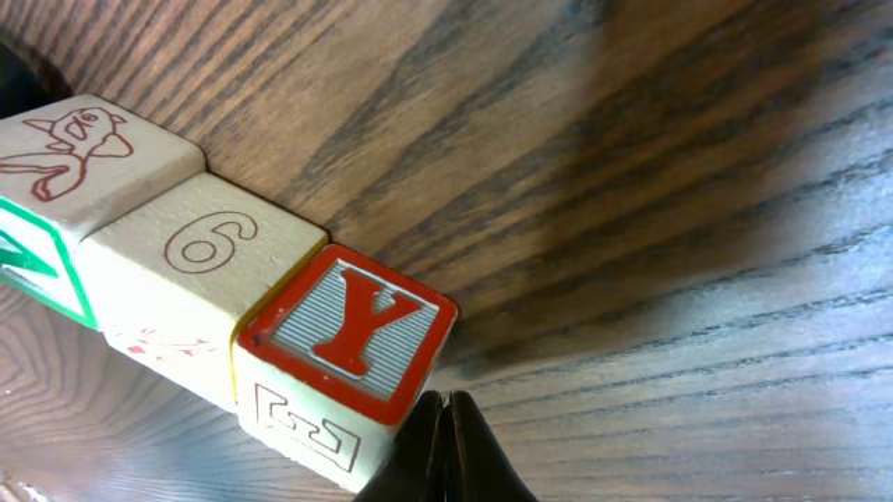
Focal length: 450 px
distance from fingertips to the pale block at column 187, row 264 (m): 0.06
